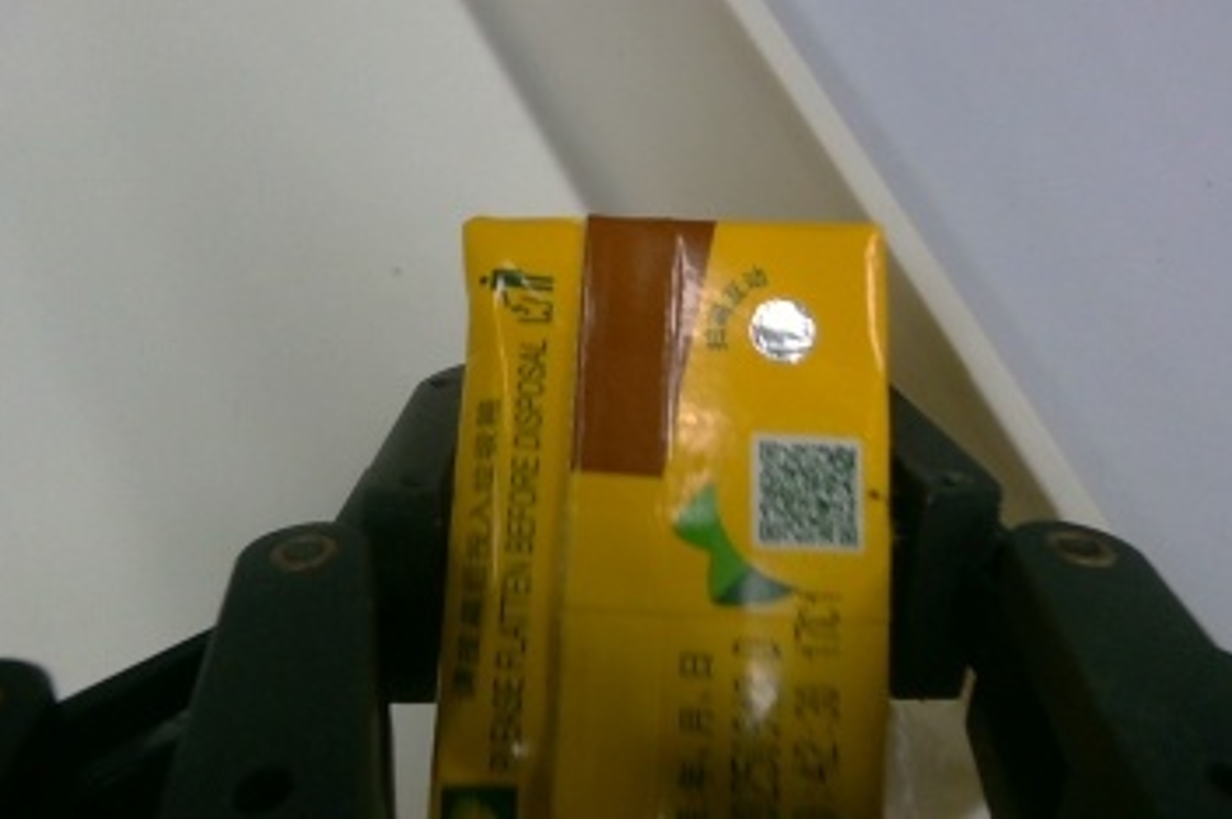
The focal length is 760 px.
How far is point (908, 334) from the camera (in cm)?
18.1
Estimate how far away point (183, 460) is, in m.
0.174
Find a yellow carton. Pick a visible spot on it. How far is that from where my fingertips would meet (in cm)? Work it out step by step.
Where the fingertips would meet: pixel (663, 456), depth ≈ 11.2 cm
Yellow carton: pixel (663, 659), depth ≈ 7.2 cm
Ahead = object depth - fingertip depth = 7.2 - 11.2 = -4.0 cm
Right of the fingertips ≈ -0.3 cm
Down from the fingertips ≈ 1.6 cm
Straight-line distance = sqrt(ahead^2 + right^2 + down^2) = sqrt((-4.0)^2 + (-0.3)^2 + 1.6^2) = 4.3 cm
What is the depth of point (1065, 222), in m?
0.186
